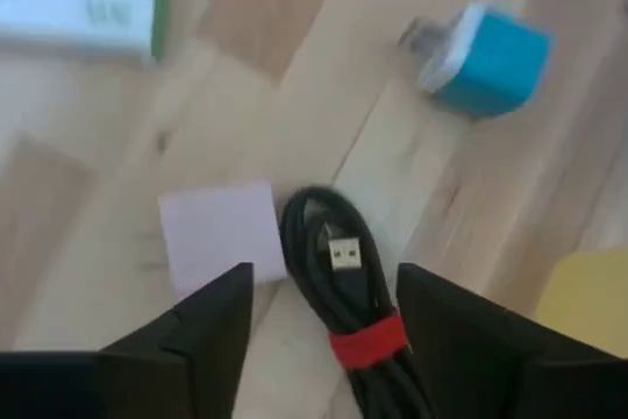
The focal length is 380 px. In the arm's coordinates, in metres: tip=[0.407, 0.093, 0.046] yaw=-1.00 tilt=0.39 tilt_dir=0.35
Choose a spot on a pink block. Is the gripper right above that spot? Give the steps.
Pink block: pixel (221, 234)
Where the gripper would land: (306, 259)
Offset right in the image ~ -0.033 m
Offset up in the image ~ 0.011 m
Image right, in the arm's axes = (cos(yaw), sin(yaw)) = (cos(-1.00), sin(-1.00)) = (0.540, -0.841)
Image up, in the arm's axes = (-sin(yaw), cos(yaw)) = (0.841, 0.540)
Move = offset right * image right + offset up * image up = -0.033 * (0.540, -0.841) + 0.011 * (0.841, 0.540) = (-0.009, 0.034) m
Goal = tip + move = (0.407, 0.093) + (-0.009, 0.034) = (0.398, 0.127) m
Length of the move = sqrt((-0.009)**2 + 0.034**2) = 0.035 m
Lined up (within 0.02 m)? 0.035 >= 0.02, so no
